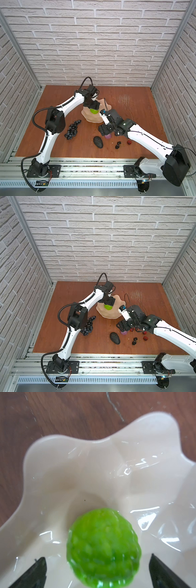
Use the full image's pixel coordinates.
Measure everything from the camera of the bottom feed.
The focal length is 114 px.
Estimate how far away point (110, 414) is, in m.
0.155
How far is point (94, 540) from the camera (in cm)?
9.8
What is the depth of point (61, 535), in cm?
15.9
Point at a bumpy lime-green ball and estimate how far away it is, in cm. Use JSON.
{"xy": [103, 549], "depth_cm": 9.4}
